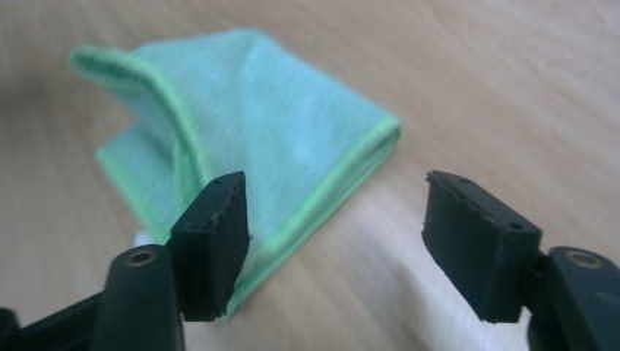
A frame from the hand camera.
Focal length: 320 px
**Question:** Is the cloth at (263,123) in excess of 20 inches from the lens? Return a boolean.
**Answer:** false

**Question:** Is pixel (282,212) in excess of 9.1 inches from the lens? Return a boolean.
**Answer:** false

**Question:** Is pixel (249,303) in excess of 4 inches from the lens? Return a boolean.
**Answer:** true

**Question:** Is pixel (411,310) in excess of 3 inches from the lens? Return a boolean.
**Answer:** true

